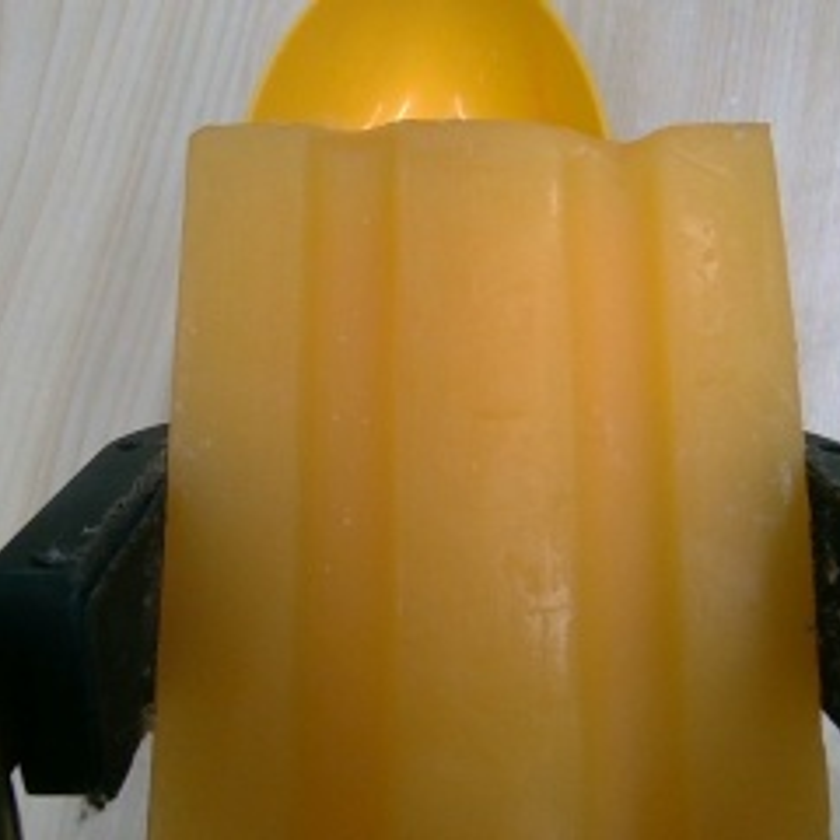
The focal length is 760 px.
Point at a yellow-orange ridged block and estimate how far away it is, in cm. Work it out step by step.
Pixel: (488, 638)
Edges: (173, 481), (803, 481)
Apparent span = 803 - 173 = 630 px
True span ≈ 6.8 cm
Distance from the camera = focal length × true span / apparent span = 760 × 6.8 / 630 = 8.2 cm
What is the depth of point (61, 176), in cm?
22.7
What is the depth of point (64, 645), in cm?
6.6
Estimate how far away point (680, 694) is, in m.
0.077
